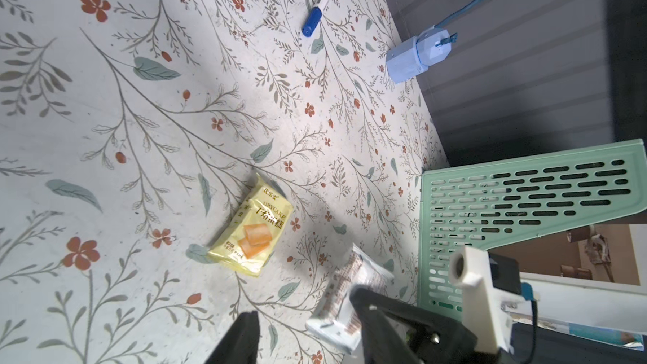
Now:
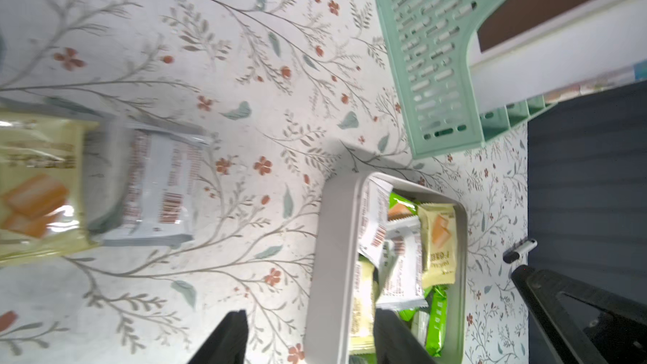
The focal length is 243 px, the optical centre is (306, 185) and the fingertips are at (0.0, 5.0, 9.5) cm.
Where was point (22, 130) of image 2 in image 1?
[271, 198]
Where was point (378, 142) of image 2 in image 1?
[400, 289]
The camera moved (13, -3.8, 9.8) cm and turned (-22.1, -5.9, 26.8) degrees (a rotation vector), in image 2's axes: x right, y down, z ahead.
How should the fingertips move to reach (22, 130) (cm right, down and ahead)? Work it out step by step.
Match in image 1: (271, 198)
Lens distortion: small
With the camera's turn undone = (271, 198) rotated by (22.1, 5.9, -26.8) degrees = (282, 114)
Parallax in x = 282 − 22 = 260 px
Pixels from centre = 282 − 306 = -24 px
Depth = (focal length × move right − pixels from centre × move ahead) ÷ parallax = (243 × 13 − (-24) × 9.8) ÷ 260 = (3159 − (-235.2)) ÷ 260 = 3394.2 ÷ 260 = 13.1 cm
Right of the camera ≈ -15.4 cm
Down from the camera ≈ -2.8 cm
From the fingertips = (right, down, depth) − fingertips = (-15.4, -2.8, 13.1) − (0.0, 5.0, 9.5) = (-15.4, -7.8, 3.6) cm
Would closing now pinch that exact spot? no
